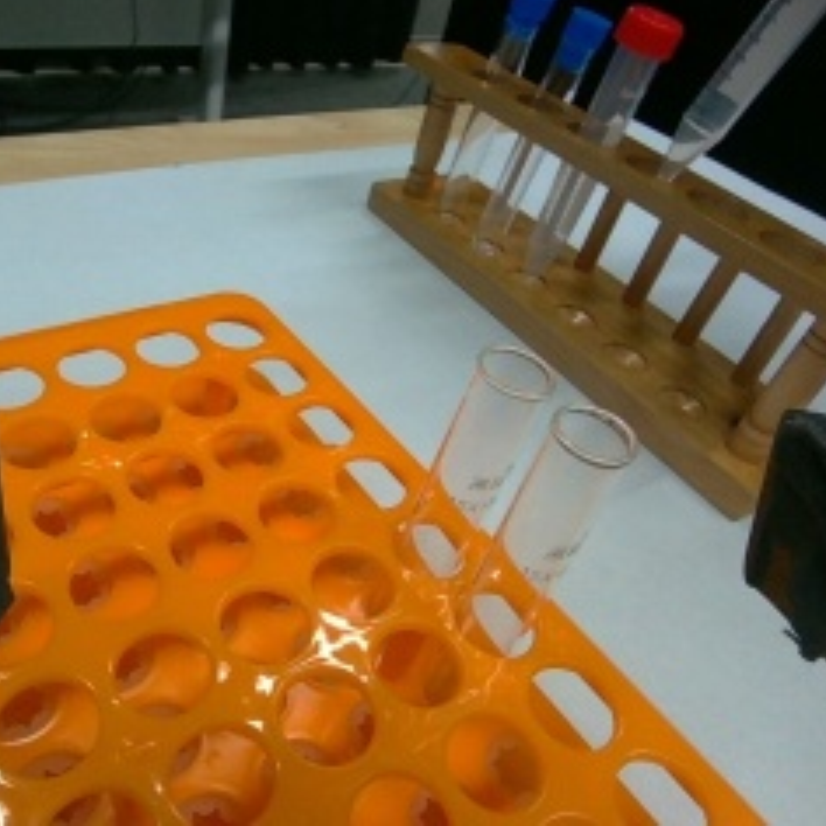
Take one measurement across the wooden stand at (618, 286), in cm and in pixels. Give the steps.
Real size ~ 8.6 cm
Endpoints: (569, 376), (679, 177)
Apparent size = sqrt((679 - 569)**2 + (376 - 177)**2) = 227 px
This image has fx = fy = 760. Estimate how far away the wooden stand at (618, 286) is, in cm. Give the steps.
Distance = focal length * real size / apparent size = 760 * 8.6 / 227 = 28.8 cm
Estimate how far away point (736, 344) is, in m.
0.365
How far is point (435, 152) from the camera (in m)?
0.381
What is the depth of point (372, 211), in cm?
40.8
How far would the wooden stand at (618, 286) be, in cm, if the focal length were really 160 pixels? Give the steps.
Distance = focal length * real size / apparent size = 160 * 8.6 / 227 = 6.1 cm
